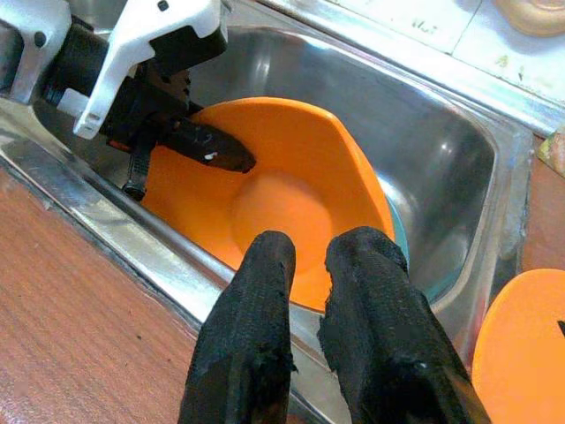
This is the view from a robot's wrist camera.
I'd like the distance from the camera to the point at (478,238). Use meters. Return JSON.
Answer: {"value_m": 0.247}
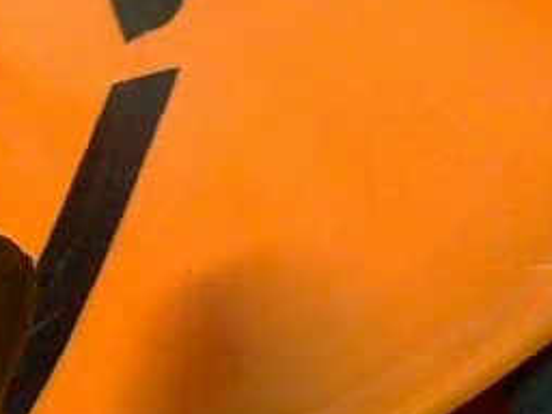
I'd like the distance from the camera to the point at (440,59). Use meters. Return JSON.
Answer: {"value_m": 0.125}
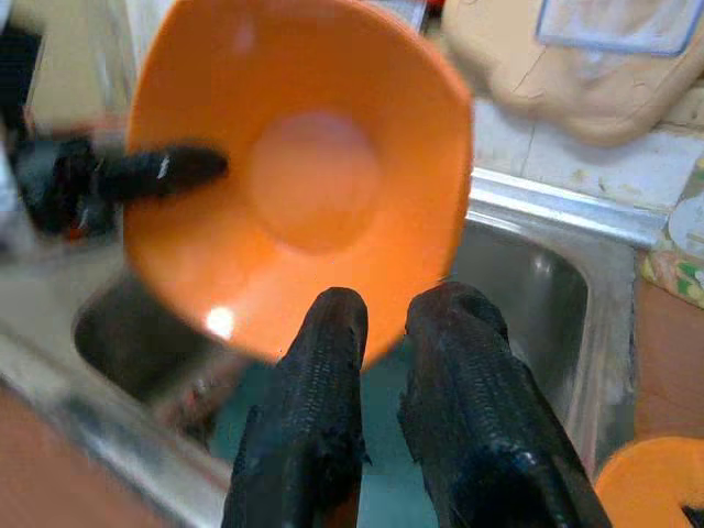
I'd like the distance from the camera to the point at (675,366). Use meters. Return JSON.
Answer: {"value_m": 0.306}
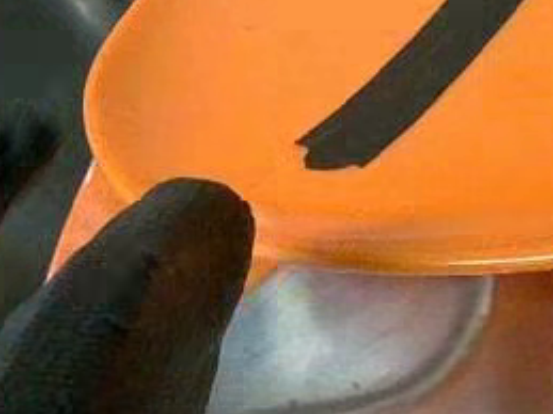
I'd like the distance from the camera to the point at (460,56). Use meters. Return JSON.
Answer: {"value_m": 0.151}
